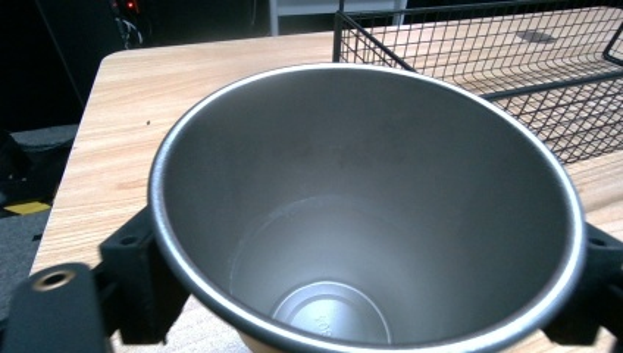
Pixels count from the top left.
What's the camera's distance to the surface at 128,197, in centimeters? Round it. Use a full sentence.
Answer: Looking through the camera, the surface at 128,197 is about 21 cm away.
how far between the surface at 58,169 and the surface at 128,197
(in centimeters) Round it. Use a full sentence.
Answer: Between the surface at 58,169 and the surface at 128,197, the distance is 123 cm.
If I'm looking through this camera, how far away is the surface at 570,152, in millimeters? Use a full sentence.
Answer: The distance between the lens and the surface at 570,152 is 254 mm.
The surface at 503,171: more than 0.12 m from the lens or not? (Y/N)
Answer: N.
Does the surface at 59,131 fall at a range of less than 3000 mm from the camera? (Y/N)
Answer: Y.
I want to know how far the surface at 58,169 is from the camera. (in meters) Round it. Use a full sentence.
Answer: From the viewpoint of this photo, the surface at 58,169 is 1.14 m away.
